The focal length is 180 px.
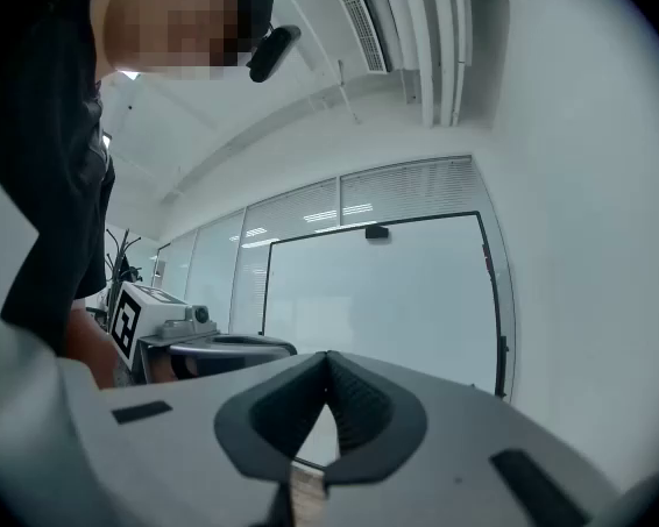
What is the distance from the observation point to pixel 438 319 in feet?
2.250

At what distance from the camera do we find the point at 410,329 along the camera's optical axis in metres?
0.722

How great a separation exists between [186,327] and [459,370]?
0.919 m

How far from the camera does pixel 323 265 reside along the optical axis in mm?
974

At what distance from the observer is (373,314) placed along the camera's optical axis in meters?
0.804

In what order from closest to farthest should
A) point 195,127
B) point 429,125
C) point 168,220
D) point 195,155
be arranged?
point 429,125
point 195,127
point 195,155
point 168,220

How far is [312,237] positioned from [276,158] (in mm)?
1513

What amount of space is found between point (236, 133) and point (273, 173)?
99.9 cm

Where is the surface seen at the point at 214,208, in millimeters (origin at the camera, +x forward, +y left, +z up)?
(2228, 1667, 804)

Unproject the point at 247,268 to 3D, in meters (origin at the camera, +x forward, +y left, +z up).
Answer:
(1.680, 0.832, -0.047)

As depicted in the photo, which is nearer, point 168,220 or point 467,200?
point 467,200

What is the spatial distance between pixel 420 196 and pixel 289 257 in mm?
1048

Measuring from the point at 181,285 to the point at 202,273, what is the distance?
69.4 cm

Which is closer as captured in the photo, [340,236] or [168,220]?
[340,236]

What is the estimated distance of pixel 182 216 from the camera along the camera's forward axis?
9.104 feet

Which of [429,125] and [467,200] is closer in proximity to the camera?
[467,200]

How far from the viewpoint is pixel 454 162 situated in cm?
112.7

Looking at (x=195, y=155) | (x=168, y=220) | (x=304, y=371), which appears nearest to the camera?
(x=304, y=371)

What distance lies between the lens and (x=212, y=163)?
2414 millimetres

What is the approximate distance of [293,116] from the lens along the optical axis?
1867mm

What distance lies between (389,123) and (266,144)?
1.657 metres

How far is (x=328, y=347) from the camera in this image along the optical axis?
843 millimetres

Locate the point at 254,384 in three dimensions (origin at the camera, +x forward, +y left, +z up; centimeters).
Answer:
(5.9, 3.0, -4.9)
